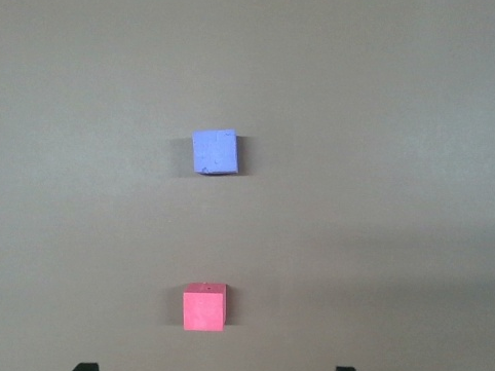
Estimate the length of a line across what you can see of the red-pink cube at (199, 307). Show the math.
True span ≈ 6.5 cm
Edges: (183, 307), (226, 307)
Span in the image = 226 - 183 = 43 px
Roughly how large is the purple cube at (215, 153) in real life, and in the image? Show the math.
True span ≈ 6.3 cm
Edges: (215, 130), (215, 174)
Span in the image = 174 - 130 = 44 px
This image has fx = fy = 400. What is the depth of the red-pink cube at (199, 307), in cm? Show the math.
Depth = focal length * true span / span in the image = 400 * 6.5 / 43 = 60.5 cm
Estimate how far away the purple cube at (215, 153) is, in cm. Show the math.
Depth = focal length * true span / span in the image = 400 * 6.3 / 44 = 57.3 cm
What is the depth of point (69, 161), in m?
0.638
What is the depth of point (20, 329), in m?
0.672
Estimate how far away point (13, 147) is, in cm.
63.7
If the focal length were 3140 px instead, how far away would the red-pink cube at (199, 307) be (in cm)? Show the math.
Depth = focal length * true span / span in the image = 3140 * 6.5 / 43 = 474.7 cm
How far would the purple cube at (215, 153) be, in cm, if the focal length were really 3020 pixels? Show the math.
Depth = focal length * true span / span in the image = 3020 * 6.3 / 44 = 432.4 cm
